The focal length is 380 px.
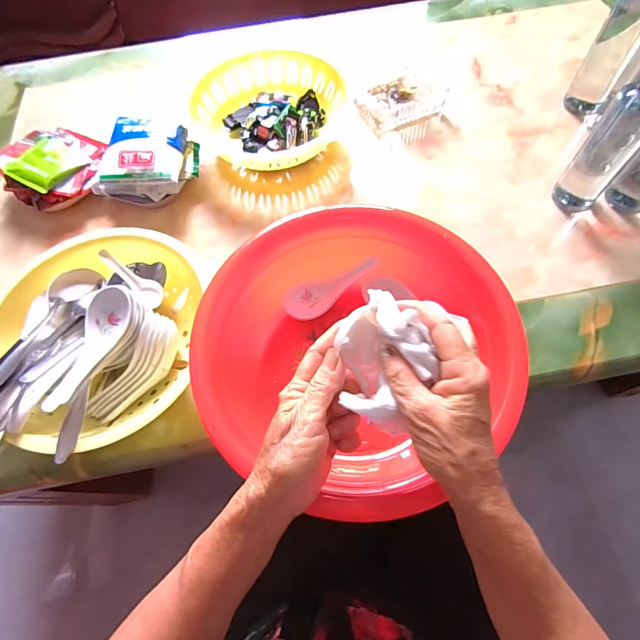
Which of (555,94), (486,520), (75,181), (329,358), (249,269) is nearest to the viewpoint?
(486,520)

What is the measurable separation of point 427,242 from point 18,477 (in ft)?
1.670

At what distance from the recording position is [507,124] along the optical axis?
0.601m

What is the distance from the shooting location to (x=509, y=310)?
1.181ft

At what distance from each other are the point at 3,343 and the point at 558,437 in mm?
973

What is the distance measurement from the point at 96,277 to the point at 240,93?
1.259 ft

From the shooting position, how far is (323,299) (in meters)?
0.466

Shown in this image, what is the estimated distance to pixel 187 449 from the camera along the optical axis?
0.413 metres

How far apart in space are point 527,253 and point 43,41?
1333 millimetres

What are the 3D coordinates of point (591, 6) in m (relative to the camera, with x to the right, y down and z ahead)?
(0.501, -0.580, 0.701)

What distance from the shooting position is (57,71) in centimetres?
72.2

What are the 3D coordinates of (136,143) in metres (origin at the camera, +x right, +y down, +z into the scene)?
(-0.259, -0.249, 0.535)

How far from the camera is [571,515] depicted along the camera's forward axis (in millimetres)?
793

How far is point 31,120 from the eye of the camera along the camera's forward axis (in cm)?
67.8

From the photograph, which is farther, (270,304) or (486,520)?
(270,304)

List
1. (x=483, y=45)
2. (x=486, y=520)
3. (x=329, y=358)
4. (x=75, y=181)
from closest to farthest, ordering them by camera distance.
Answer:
(x=486, y=520) < (x=329, y=358) < (x=75, y=181) < (x=483, y=45)

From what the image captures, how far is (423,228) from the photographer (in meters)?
0.409

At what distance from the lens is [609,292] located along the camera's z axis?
1.501ft

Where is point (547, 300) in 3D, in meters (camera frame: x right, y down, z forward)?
(0.274, -0.024, 0.458)

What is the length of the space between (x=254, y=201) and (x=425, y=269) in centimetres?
28.0

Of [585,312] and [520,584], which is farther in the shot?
[585,312]

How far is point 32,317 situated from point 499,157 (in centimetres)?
66.5

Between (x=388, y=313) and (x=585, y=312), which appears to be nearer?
(x=388, y=313)
